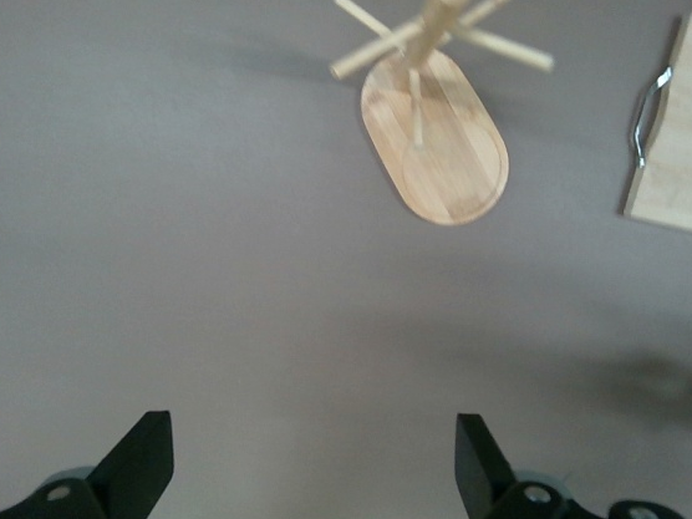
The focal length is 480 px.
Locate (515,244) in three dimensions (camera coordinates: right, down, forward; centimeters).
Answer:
(21.3, -1.9, 60.5)

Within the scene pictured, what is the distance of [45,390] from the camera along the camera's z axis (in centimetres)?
62.8

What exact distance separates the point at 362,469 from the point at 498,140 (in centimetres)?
46.1

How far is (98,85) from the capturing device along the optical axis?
572mm

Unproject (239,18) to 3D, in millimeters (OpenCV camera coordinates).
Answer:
(-125, -284, 563)

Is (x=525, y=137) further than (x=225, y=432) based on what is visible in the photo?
No

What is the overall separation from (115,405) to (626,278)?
0.684 metres

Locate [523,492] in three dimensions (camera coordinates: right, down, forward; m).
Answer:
(0.039, 0.052, 0.107)

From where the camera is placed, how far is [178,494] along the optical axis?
2.139 ft

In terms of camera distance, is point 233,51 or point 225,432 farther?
point 225,432

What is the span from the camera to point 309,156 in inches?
23.10

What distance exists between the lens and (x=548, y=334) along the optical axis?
62.2 centimetres

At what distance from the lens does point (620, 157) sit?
0.590 m

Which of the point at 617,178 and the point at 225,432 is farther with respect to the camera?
the point at 225,432

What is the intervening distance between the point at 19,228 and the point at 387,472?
570 millimetres

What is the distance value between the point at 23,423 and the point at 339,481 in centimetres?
42.9

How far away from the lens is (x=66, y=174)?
23.12 inches

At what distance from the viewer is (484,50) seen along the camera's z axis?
0.571m

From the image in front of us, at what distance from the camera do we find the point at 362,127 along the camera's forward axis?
582mm

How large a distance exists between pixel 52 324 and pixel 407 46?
1.787 ft

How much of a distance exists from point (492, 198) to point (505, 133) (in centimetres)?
8.0
